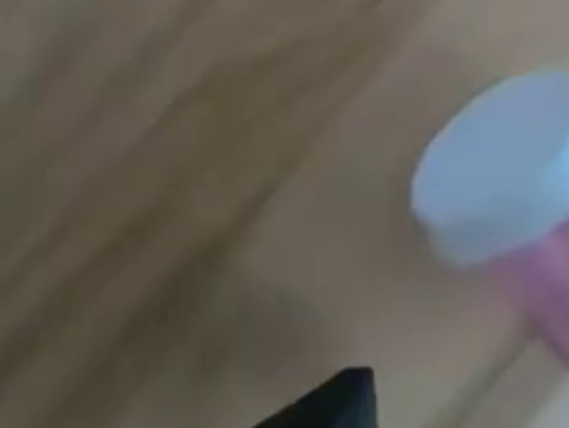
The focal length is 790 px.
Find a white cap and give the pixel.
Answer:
(516, 204)

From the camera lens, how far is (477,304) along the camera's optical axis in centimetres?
11.8

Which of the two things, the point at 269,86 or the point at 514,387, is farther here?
the point at 514,387

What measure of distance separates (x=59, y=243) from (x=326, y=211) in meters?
0.033

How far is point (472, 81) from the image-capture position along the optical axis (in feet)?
0.357

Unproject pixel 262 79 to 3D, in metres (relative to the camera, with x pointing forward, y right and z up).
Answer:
(0.103, -0.002, 0.017)

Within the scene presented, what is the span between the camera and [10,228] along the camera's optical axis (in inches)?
4.01

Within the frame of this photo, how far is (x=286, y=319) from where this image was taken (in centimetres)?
11.2

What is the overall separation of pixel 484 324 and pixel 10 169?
0.067 metres

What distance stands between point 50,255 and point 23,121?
0.053ft

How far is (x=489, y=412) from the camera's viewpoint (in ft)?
0.407

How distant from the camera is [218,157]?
0.342 ft

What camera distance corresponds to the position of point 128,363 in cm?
10.9

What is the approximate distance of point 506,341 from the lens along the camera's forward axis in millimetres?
121

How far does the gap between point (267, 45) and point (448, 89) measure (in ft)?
0.082

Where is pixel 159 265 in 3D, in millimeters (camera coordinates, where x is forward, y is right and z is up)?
(106, -15, -7)
